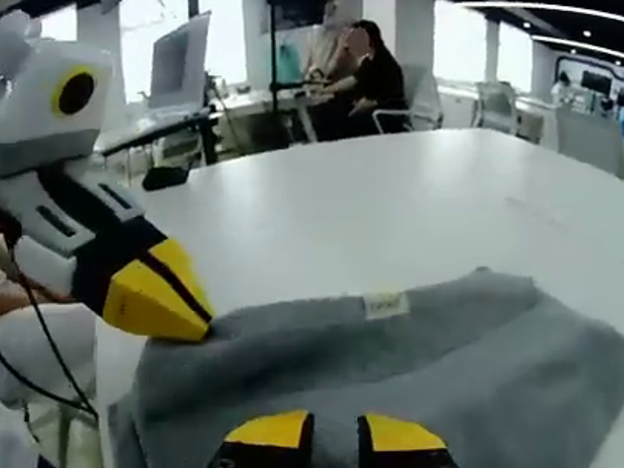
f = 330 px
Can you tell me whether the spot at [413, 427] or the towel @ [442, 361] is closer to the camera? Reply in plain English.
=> Of the spot at [413, 427] and the towel @ [442, 361], the lower depth value goes to the spot at [413, 427].
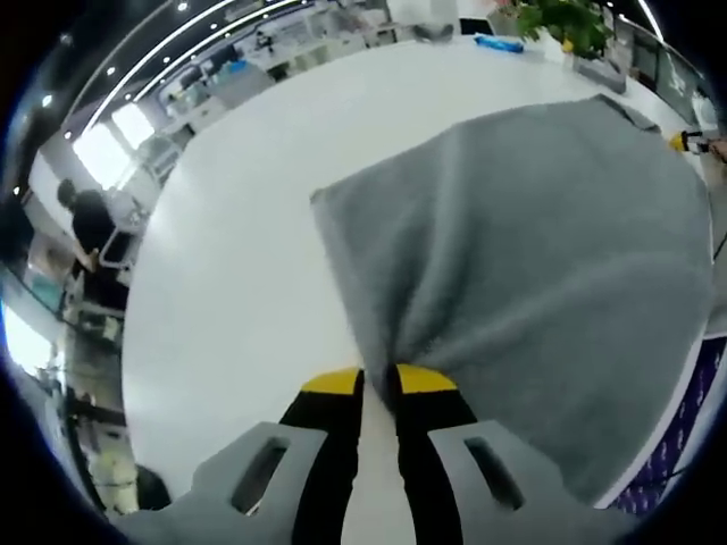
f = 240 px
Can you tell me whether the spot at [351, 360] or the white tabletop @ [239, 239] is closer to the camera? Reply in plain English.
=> Of the spot at [351, 360] and the white tabletop @ [239, 239], the lower depth value goes to the spot at [351, 360].
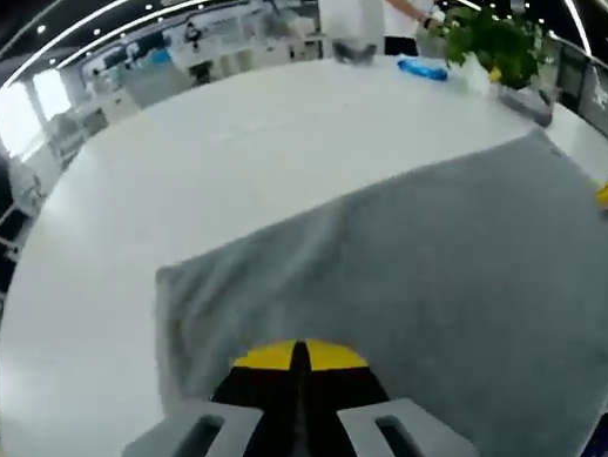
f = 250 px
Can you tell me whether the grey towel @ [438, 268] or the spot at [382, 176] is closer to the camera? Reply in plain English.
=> Of the grey towel @ [438, 268] and the spot at [382, 176], the lower depth value goes to the grey towel @ [438, 268].
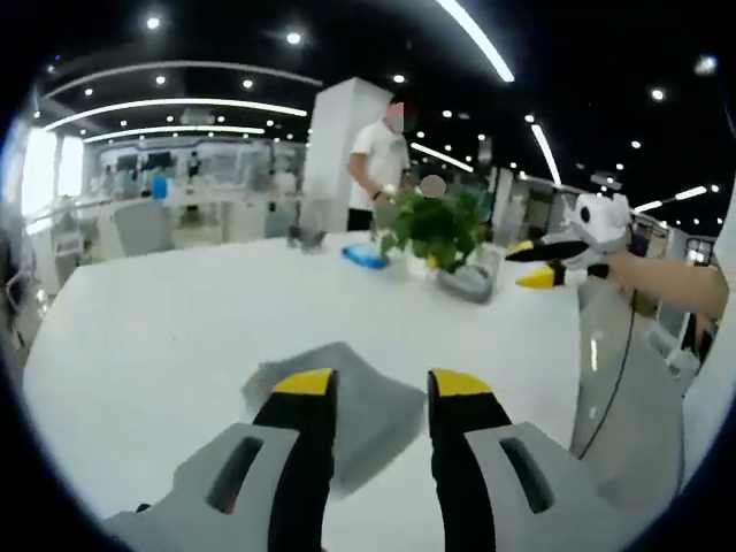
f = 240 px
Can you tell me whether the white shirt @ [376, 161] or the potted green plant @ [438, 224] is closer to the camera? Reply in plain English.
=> Of the white shirt @ [376, 161] and the potted green plant @ [438, 224], the lower depth value goes to the potted green plant.
